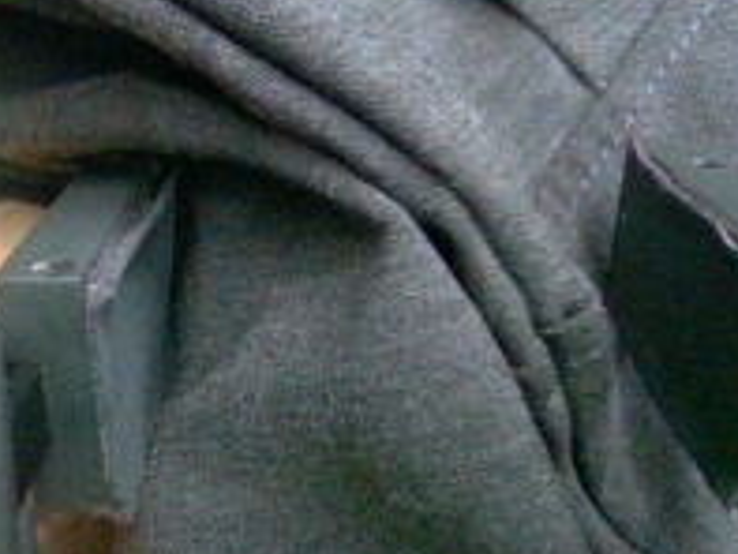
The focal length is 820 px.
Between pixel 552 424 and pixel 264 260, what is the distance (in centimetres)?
3.7

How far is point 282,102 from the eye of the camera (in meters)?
0.081

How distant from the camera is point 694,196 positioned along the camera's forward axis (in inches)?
3.37

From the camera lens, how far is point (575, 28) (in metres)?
0.122

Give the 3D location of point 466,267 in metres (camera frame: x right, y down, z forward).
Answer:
(0.011, -0.001, 0.089)

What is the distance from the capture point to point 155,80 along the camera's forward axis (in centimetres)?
8.9

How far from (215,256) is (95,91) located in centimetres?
2.3

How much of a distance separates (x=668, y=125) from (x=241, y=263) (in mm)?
80

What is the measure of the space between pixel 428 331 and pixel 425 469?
1.4 cm

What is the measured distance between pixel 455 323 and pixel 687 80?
0.262ft

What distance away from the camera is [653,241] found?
92mm

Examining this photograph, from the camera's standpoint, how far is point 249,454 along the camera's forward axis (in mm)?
89

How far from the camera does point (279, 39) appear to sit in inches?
3.13

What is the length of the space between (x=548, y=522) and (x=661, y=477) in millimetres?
23

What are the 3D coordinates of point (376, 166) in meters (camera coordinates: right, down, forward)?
(0.001, -0.012, 0.085)

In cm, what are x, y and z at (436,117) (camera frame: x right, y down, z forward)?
(0.7, -1.7, 8.7)

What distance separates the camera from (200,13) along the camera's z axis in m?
0.078

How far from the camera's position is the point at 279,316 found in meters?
0.089
